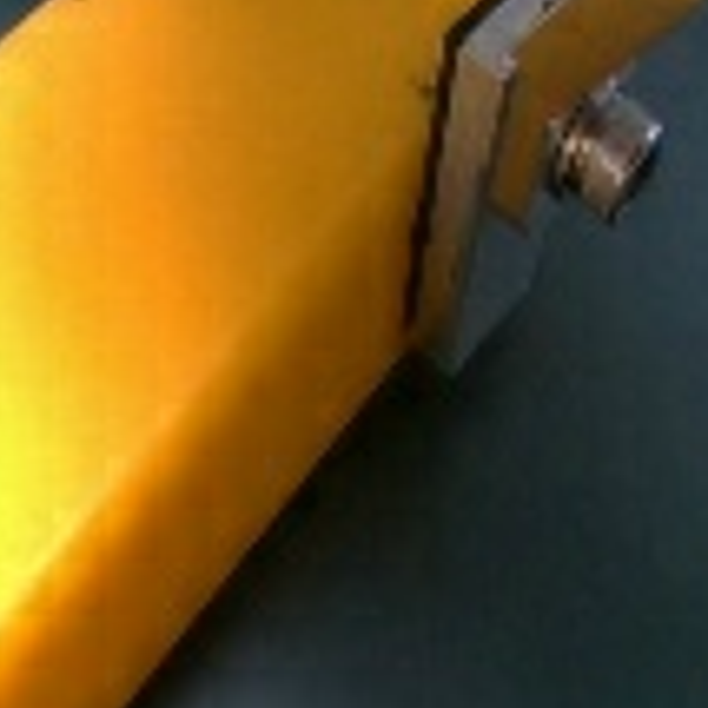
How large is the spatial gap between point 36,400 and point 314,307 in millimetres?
30

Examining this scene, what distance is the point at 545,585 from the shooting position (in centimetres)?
13.4

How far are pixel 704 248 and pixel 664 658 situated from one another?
0.177 feet

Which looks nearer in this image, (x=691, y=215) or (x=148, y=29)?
(x=148, y=29)

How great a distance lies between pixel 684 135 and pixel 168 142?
96 mm

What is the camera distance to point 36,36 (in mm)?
119

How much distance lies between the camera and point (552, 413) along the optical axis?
0.146 meters

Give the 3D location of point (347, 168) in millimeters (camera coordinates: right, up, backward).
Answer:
(-1, 15, -114)

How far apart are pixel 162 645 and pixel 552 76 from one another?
0.204 ft

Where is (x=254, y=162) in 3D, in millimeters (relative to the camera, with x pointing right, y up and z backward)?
(-11, 16, -113)

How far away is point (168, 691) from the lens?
0.405ft

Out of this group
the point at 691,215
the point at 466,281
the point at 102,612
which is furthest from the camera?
the point at 691,215

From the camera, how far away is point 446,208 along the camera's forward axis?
115 millimetres

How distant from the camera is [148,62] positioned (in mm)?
119

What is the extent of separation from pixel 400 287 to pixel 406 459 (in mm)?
23

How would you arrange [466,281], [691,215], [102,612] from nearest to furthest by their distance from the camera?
[102,612] < [466,281] < [691,215]

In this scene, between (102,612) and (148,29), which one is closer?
(102,612)

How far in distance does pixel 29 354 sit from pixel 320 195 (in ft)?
0.109

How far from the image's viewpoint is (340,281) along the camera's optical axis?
11.2 centimetres

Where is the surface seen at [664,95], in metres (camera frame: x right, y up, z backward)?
(0.052, 0.032, -0.179)

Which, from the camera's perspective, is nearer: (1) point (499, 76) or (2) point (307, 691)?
(1) point (499, 76)

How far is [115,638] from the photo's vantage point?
0.103m

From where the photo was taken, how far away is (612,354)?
152mm
